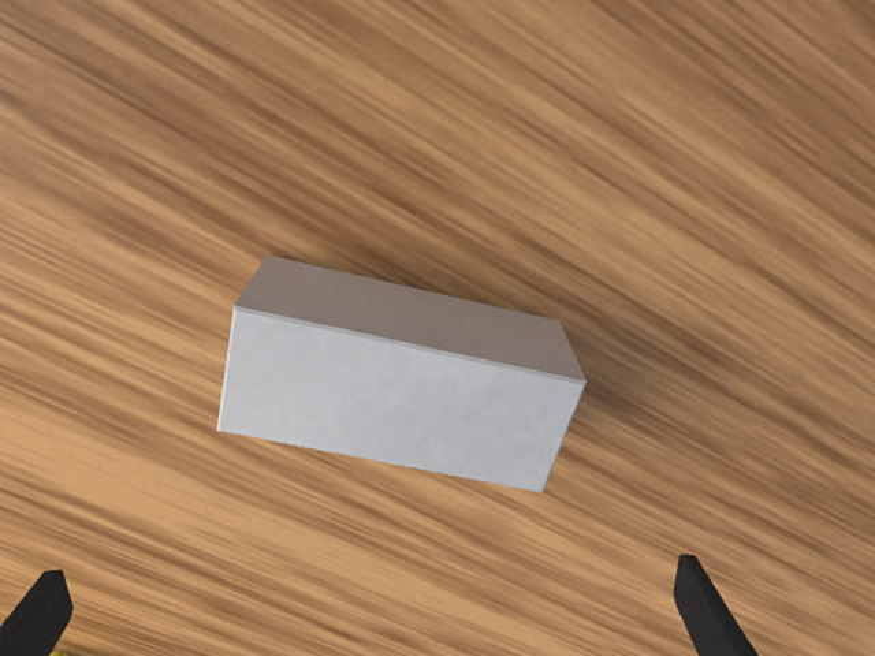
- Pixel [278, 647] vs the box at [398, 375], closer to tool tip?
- The box at [398, 375].
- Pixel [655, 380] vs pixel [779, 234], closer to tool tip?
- Pixel [655, 380].
